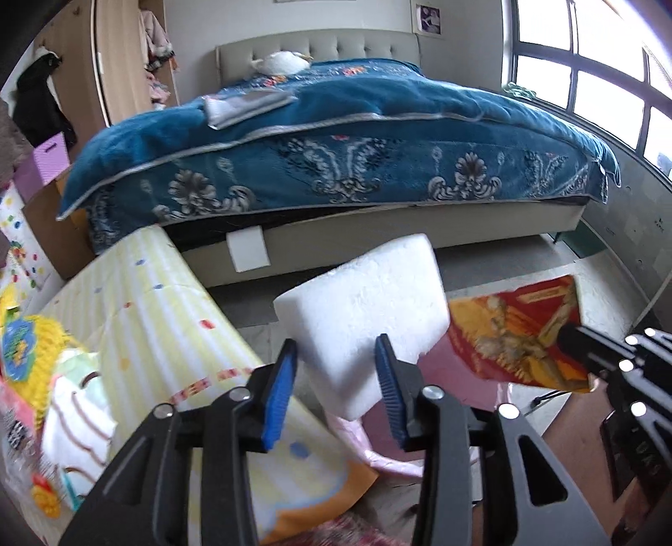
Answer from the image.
I'd like to know the distance between the spot at (132,360) and the spot at (156,213). In centimeters, please. Round it. -> 39 cm
I'd like to know the distance between the spot at (413,223) and the spot at (453,275). In centimeters, please. Round it. -> 30 cm
I'd like to know the distance between the spot at (250,111) and the spot at (483,243). In centimeters, please. Round it. -> 95 cm
Depth estimate for the spot at (483,243), please. In centimeters, please. Round it. -> 92 cm
